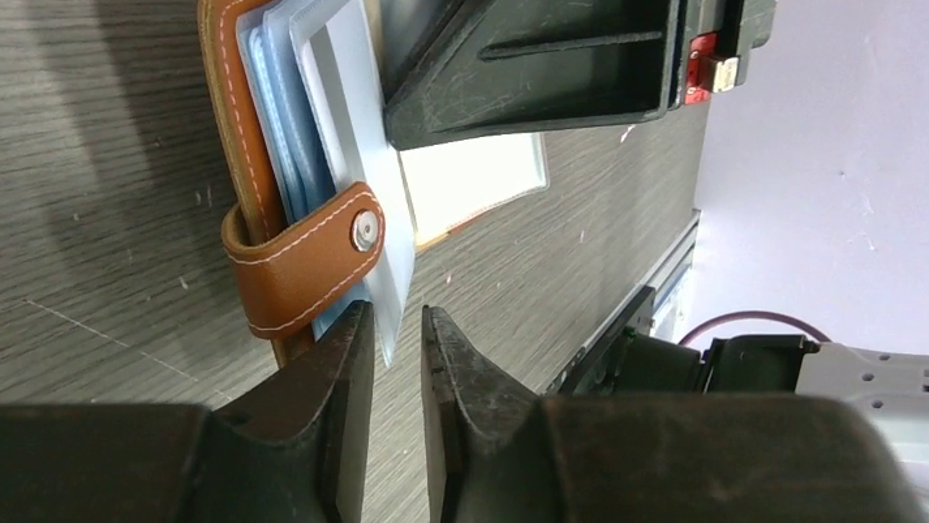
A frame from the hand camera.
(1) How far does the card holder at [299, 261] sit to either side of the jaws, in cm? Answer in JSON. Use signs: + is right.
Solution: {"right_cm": -1.9}
